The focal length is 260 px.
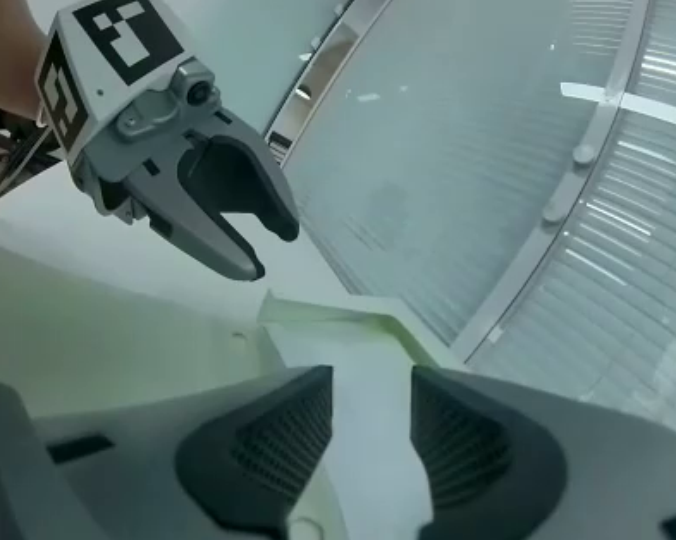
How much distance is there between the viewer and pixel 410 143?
521mm

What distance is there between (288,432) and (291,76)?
6.445 ft

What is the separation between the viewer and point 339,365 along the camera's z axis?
26.4cm

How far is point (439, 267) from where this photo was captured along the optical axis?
42.5 cm

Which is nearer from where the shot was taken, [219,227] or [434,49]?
[219,227]

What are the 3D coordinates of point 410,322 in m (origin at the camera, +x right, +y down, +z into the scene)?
(0.090, 0.068, 0.322)

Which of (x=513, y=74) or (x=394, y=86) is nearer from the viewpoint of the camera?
(x=513, y=74)

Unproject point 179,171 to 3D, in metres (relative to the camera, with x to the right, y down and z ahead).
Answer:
(-0.095, -0.056, 0.137)

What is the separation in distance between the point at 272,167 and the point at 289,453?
0.174 metres

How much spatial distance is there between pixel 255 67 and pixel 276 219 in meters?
1.789

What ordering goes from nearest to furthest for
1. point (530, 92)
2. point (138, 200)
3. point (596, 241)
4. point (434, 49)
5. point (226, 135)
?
point (138, 200)
point (226, 135)
point (596, 241)
point (530, 92)
point (434, 49)

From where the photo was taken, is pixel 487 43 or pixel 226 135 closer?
pixel 226 135

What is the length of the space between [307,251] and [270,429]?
0.527 meters

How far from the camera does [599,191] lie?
0.226 metres

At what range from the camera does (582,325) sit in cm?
23.2

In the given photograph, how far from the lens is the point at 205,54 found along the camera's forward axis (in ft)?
3.966

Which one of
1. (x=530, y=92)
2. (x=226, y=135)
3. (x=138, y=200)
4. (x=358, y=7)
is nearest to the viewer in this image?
(x=138, y=200)

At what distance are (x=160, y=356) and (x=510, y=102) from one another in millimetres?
617

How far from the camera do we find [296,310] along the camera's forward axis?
0.285 meters

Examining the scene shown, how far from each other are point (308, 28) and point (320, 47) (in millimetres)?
153

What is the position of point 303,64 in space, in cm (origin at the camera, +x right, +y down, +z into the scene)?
(-26.7, -137.4, 144.3)

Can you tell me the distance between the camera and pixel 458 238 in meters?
0.403

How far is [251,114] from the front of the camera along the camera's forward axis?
1.549 m
